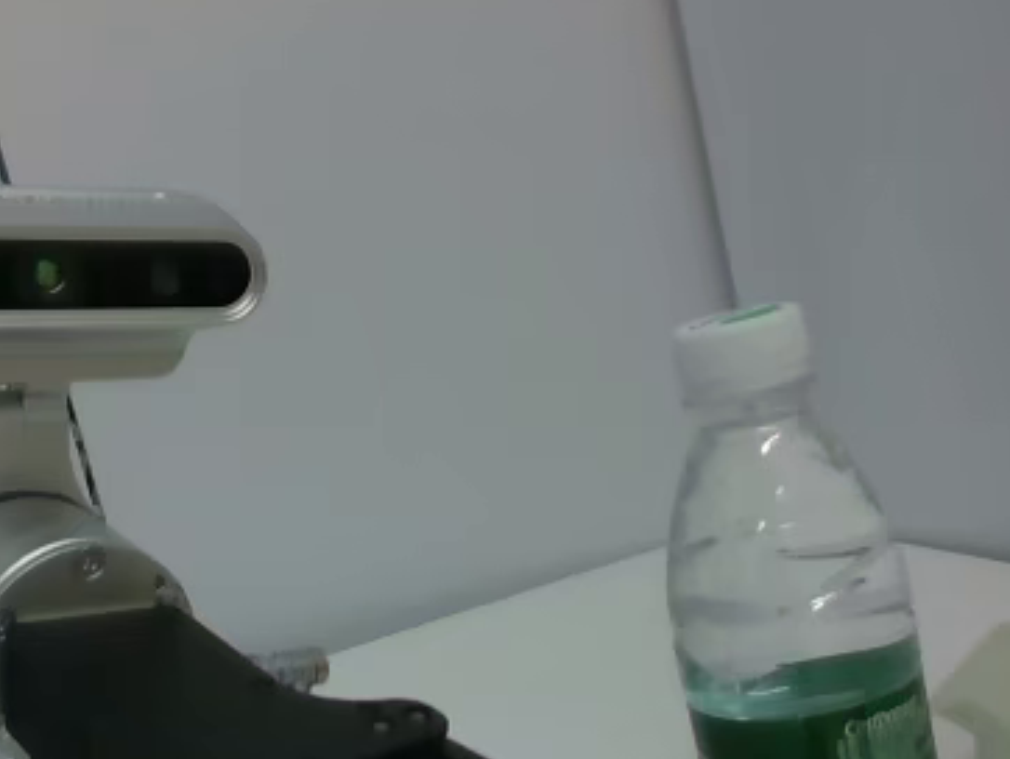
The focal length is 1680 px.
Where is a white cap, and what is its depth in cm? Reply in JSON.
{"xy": [754, 350], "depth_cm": 40.8}
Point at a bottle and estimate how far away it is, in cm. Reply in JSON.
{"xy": [790, 595], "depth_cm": 41.3}
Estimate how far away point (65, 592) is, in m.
0.42
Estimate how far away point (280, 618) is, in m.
0.89
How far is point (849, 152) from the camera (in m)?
0.79
